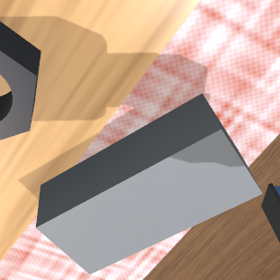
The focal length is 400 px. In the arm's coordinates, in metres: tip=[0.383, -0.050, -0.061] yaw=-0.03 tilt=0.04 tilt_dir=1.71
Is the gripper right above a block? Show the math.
Block: at (145, 188)
Spot straight below the gripper: (81, 126)
Error right in the image ≈ 0.020 m
Error up in the image ≈ -0.010 m
Image right, in the arm's axes = (cos(yaw), sin(yaw)) = (cos(-0.03), sin(-0.03)) = (1.000, -0.030)
Image up, in the arm's axes = (-sin(yaw), cos(yaw)) = (0.030, 1.000)
Move = error right × image right + error up × image up = 0.020 × (1.000, -0.030) + (-0.010) × (0.030, 1.000) = (0.020, -0.011) m
Target = tip + move = (0.383, -0.050) + (0.020, -0.011) = (0.403, -0.061) m
Length of the move = √(0.020² + (-0.011)²) = 0.023 m
Lined up (within 0.02 m)? 0.023 ≥ 0.02, so no
